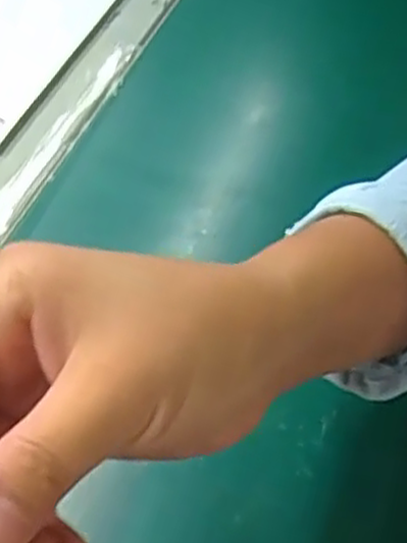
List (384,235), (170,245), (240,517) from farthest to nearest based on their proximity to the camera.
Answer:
1. (170,245)
2. (240,517)
3. (384,235)

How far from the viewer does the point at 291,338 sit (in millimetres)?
215

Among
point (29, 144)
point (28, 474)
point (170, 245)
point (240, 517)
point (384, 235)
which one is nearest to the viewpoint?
point (28, 474)

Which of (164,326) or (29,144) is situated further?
(29,144)

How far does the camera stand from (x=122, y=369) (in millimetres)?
180

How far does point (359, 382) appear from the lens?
0.293m

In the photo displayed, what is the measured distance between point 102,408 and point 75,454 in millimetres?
12

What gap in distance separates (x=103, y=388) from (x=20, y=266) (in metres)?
0.038

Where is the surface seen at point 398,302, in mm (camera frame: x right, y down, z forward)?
(63, 10, 260)

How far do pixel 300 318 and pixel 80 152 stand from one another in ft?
0.857

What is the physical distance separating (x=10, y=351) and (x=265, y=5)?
55.8 centimetres

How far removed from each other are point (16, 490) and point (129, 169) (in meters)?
0.287

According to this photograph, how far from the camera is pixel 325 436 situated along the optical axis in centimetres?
33.2

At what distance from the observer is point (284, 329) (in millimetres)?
212

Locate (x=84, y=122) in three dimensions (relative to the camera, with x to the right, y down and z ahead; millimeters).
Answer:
(-73, -91, 471)

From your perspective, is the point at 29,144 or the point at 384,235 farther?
the point at 29,144

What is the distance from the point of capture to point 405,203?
0.272m

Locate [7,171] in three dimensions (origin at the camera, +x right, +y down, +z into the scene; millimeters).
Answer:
(-113, -58, 444)

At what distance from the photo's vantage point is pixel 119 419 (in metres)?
0.180

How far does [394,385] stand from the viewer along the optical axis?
285mm

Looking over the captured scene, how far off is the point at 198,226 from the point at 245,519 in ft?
0.518

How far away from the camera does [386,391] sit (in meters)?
0.286
